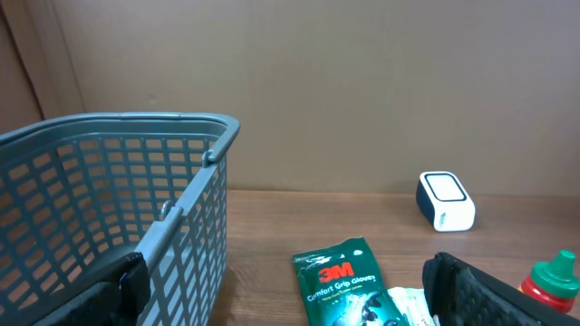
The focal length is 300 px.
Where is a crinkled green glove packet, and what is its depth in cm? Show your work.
Location: (347, 299)
Endpoints: (304, 303), (383, 280)
Size in the image = sqrt((383 - 304)^2 + (303 - 280)^2) = 82 px
True size: about 12.7 cm
Depth = focal length * true size / size in the image = 300 * 12.7 / 82 = 46.5 cm
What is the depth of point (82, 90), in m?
0.721
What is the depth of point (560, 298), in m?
0.317
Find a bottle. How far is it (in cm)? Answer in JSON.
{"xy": [550, 284], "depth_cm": 31.8}
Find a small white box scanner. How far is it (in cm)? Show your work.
Location: (444, 200)
Endpoints: (425, 172), (462, 230)
Size in the image = sqrt((462 - 425)^2 + (230 - 172)^2) = 69 px
True size: about 14.5 cm
Depth = focal length * true size / size in the image = 300 * 14.5 / 69 = 63.0 cm
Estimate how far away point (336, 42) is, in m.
0.629
